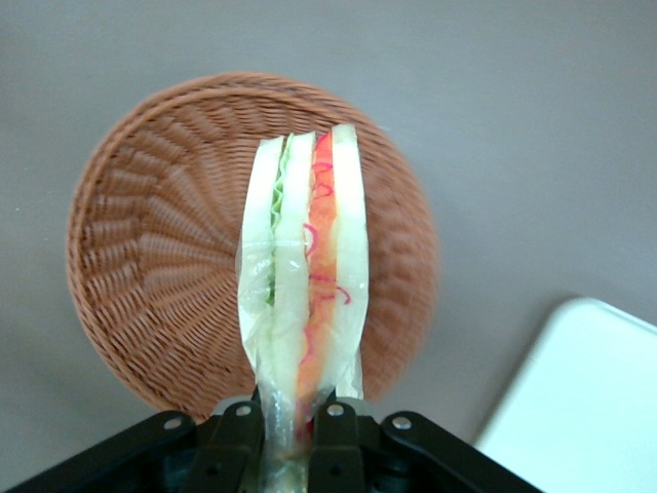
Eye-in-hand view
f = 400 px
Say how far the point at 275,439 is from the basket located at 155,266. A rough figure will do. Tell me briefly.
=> About 28 cm.
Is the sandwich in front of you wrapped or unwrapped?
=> Wrapped in clear plastic
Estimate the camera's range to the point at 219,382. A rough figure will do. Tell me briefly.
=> I'd estimate 36 cm.
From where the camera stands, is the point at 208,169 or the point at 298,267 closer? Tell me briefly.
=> The closer one is the point at 298,267.
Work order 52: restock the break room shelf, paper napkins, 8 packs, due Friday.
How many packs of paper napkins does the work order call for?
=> The work order calls for 8 packs of paper napkins.
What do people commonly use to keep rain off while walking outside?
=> An umbrella
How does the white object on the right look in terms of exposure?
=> Very bright, nearly washed out
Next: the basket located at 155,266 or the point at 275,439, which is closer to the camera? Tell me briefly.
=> Looks like the point at 275,439.
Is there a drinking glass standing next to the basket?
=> No, there is no drinking glass beside the basket.
